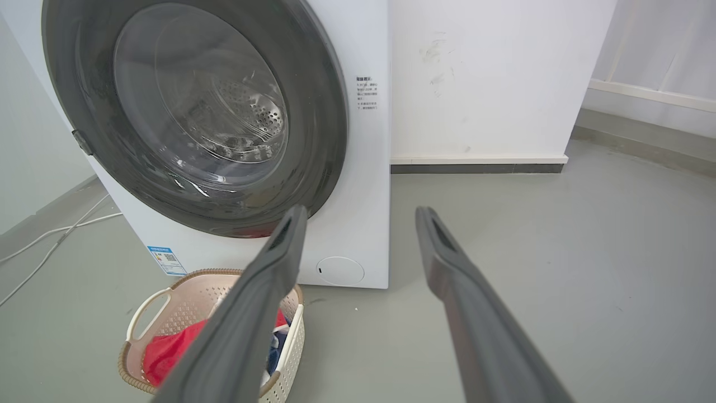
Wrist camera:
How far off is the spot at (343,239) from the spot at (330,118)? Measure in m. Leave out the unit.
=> 0.281
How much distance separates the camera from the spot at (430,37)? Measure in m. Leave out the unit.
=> 0.858
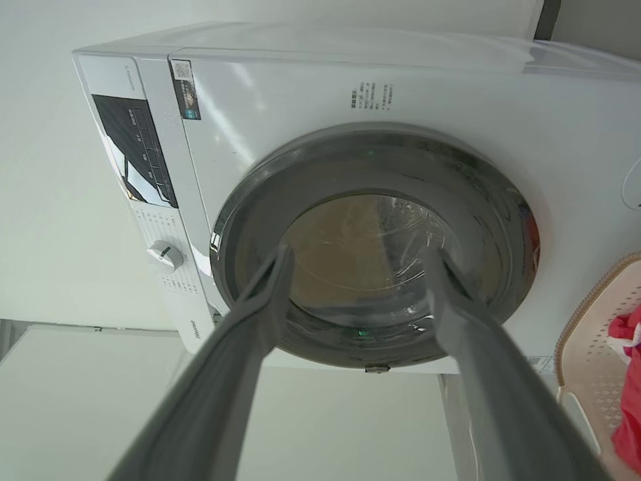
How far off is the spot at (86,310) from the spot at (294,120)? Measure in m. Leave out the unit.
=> 1.661
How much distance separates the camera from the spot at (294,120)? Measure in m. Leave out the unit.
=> 0.395
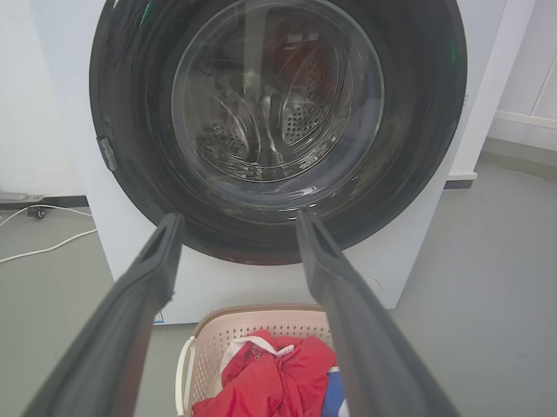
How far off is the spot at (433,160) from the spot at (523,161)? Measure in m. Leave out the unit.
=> 1.442
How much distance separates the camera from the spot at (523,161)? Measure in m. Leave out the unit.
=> 1.467
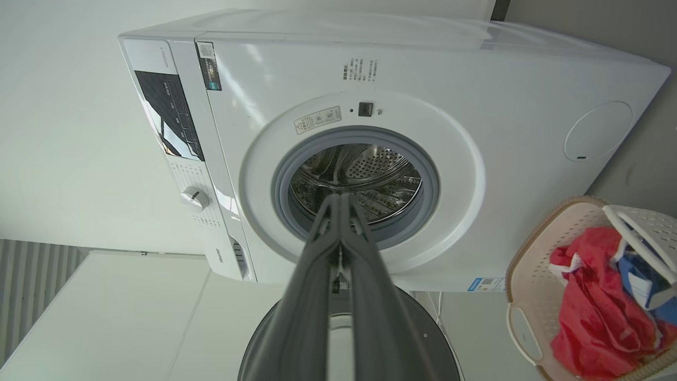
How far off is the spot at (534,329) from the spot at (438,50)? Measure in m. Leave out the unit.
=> 0.541
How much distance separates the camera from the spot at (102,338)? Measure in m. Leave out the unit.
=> 1.177
